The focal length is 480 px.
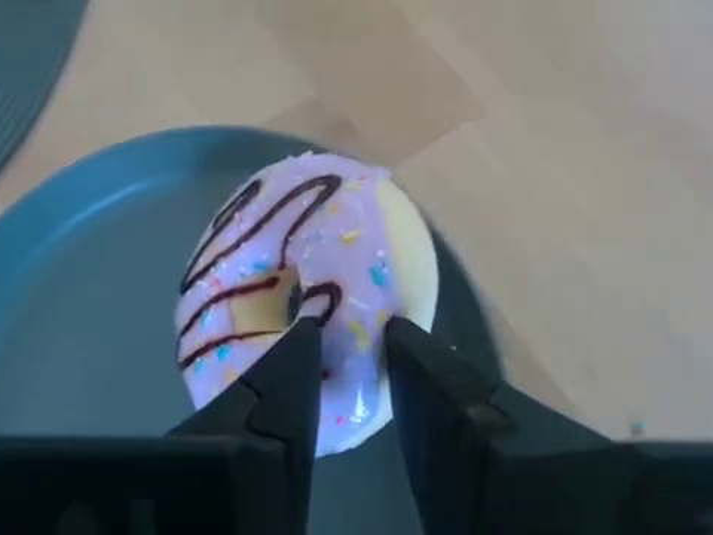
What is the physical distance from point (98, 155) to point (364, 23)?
0.122 meters

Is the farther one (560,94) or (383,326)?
(560,94)

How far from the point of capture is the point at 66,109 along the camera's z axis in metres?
0.201

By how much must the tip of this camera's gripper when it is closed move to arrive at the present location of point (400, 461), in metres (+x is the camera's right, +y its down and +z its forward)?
(0.012, 0.038, 0.031)

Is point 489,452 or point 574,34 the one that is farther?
point 574,34

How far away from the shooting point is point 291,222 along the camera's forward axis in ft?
0.388

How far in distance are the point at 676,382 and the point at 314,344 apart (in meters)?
0.122

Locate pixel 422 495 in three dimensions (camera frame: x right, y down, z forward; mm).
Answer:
(12, 41, 87)

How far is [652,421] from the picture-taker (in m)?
0.148

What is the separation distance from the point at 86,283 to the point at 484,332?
14.0 centimetres

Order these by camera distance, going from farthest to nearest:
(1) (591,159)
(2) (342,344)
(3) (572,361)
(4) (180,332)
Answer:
(1) (591,159), (3) (572,361), (4) (180,332), (2) (342,344)

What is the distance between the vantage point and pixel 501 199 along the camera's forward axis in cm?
17.5

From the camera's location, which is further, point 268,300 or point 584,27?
point 584,27

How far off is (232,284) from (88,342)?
0.255ft

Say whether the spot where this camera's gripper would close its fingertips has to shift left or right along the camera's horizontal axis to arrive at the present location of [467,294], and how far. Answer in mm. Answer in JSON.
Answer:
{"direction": "right", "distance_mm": 33}

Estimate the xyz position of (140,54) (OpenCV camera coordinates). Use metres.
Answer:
(-0.098, -0.096, 0.208)

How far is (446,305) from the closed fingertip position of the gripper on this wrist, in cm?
4.9

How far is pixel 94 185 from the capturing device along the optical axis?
170mm

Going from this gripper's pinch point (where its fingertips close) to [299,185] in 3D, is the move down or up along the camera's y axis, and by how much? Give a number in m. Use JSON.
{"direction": "up", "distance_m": 0.039}

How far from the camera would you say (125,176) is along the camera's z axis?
172mm

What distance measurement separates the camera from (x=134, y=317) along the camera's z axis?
164mm

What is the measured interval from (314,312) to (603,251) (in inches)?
4.33

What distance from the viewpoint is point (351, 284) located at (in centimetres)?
10.6

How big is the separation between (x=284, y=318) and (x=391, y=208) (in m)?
0.037

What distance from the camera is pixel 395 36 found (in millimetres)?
202

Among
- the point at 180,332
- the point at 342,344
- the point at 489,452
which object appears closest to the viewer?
the point at 489,452

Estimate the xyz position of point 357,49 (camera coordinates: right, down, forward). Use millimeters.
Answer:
(0, -91, 201)
